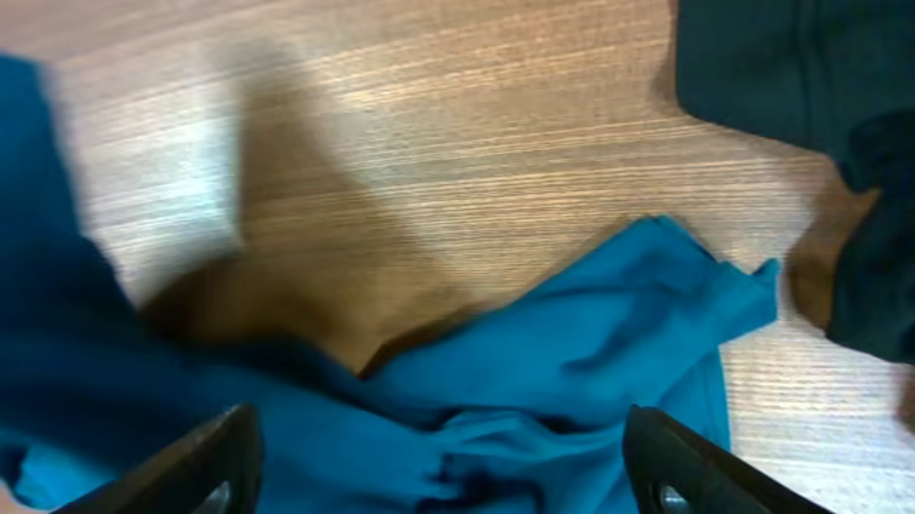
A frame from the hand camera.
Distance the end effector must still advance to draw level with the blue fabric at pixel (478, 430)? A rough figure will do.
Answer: 14 centimeters
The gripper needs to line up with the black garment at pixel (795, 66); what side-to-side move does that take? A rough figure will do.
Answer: Right: 16 centimeters
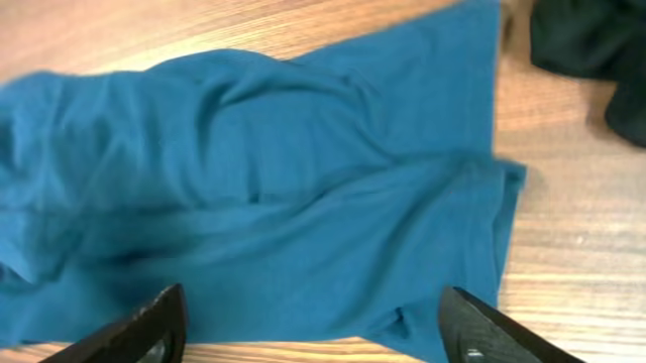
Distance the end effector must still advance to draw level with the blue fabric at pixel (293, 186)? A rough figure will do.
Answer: 21 centimeters
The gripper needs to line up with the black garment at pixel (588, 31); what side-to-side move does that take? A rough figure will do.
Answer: Right: 19 centimeters
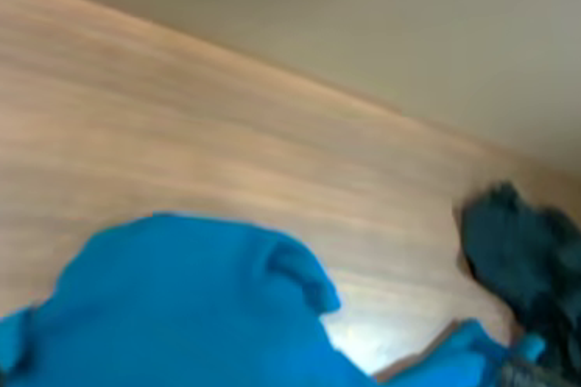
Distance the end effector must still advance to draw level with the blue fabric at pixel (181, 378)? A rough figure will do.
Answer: 20 centimeters
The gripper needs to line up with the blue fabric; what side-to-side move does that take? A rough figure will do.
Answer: Left: 5 centimeters
